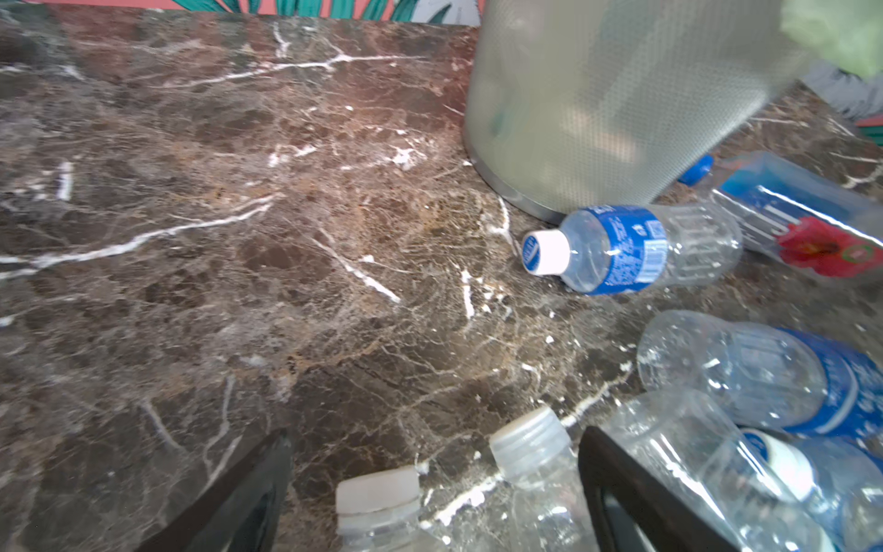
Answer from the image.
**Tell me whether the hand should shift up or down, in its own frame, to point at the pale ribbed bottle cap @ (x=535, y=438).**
down

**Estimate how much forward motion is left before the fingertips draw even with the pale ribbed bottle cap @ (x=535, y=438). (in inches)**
1.6

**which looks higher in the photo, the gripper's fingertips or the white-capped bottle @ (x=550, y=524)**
the gripper's fingertips

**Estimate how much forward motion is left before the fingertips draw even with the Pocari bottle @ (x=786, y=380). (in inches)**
2.8

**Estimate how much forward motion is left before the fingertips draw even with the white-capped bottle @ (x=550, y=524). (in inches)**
1.4

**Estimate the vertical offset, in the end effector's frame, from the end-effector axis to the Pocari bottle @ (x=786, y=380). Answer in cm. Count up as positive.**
-5.1

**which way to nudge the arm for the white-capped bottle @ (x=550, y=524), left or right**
right

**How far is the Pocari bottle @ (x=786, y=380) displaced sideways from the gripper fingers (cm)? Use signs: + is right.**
21.1

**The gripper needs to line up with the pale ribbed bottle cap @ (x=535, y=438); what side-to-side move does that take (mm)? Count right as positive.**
52

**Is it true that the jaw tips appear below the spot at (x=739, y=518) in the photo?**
no

